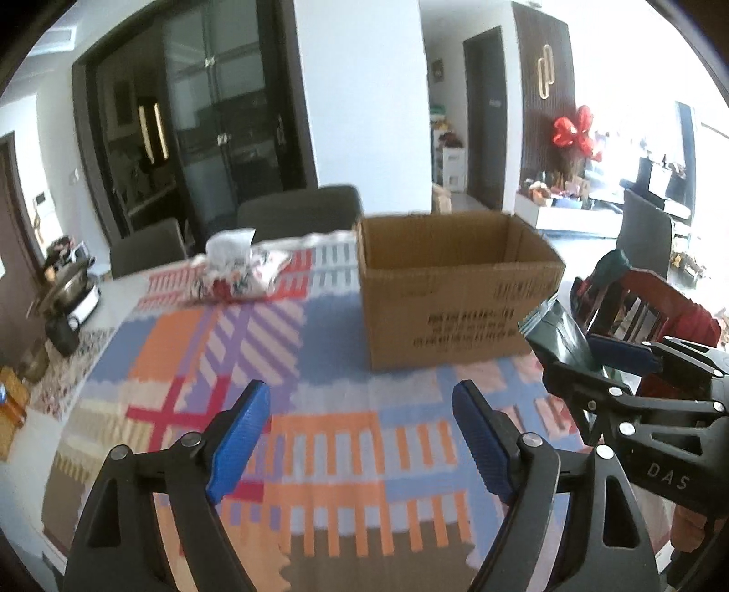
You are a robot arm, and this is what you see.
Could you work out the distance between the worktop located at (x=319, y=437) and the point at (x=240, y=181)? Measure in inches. distance from the worktop located at (x=319, y=437) to the point at (x=240, y=181) is roughly 59.4 inches
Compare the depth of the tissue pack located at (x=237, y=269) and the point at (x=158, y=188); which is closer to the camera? Looking at the tissue pack located at (x=237, y=269) and the point at (x=158, y=188), what sits nearer the lens is the tissue pack located at (x=237, y=269).
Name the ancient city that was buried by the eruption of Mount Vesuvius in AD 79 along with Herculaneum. Pompeii was buried by that eruption.
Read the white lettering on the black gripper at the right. DAS
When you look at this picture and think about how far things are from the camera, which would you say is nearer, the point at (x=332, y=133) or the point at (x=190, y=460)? Between the point at (x=332, y=133) and the point at (x=190, y=460), the one that comes first in depth is the point at (x=190, y=460).
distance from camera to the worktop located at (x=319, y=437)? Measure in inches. The distance between the lens and the worktop located at (x=319, y=437) is 11.1 inches.
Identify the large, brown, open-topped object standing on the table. It is a cardboard box.
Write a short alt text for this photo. Gripper view of a carton on a colourful dining table
